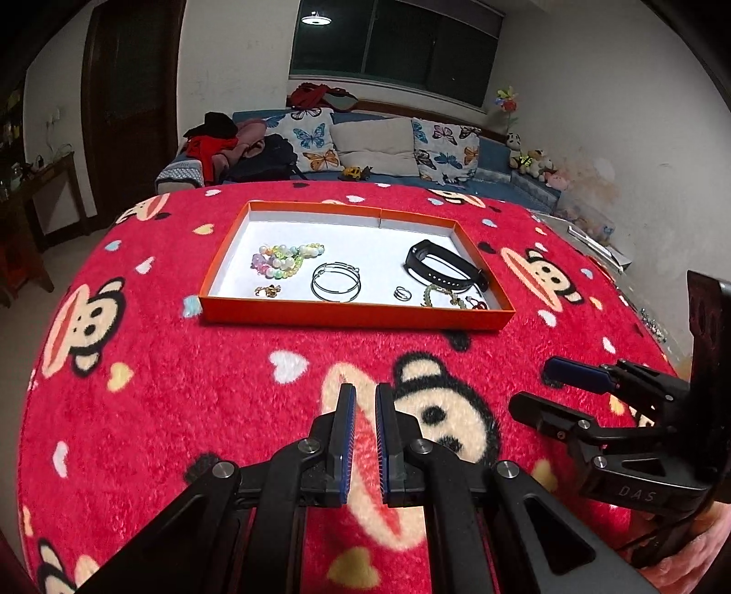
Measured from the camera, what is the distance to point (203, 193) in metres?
0.422

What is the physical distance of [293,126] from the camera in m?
1.370

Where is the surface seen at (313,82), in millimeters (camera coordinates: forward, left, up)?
(1680, 439, 1950)

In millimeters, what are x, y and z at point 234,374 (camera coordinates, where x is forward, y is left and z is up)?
(198, 102, -44)

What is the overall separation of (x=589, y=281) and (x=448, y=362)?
410 mm

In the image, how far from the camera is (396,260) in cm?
33.4

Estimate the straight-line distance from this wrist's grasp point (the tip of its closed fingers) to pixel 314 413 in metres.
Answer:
0.077

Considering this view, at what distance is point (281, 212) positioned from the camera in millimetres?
347

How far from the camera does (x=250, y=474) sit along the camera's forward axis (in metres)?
0.070

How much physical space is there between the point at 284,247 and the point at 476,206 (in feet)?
1.418

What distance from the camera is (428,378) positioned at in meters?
0.225

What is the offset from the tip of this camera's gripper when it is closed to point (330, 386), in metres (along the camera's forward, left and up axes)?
(0.075, 0.027, -0.017)

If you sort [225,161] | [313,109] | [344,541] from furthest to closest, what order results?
[313,109], [225,161], [344,541]

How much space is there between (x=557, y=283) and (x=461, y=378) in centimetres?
29.9

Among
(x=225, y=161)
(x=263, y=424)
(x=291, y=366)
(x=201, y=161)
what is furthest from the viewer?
(x=225, y=161)

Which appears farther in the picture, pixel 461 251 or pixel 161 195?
pixel 161 195

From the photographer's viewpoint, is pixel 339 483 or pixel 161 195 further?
pixel 161 195

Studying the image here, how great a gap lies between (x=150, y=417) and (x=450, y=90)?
3.257 metres

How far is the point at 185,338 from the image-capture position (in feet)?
0.694

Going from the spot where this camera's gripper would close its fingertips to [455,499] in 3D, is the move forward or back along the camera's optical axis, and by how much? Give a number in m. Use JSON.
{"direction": "back", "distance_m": 0.073}

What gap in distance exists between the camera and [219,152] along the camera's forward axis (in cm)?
107.8

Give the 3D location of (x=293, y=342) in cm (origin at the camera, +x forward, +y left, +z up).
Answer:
(22.9, 6.0, -2.1)

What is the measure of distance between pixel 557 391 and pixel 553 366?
8.7 centimetres

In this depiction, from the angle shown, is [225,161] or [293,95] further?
[293,95]

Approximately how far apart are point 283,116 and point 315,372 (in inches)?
69.17

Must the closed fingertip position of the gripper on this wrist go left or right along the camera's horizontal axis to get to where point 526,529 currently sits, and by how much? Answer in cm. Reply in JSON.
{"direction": "right", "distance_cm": 3.8}

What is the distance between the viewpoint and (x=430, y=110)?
2.094 meters
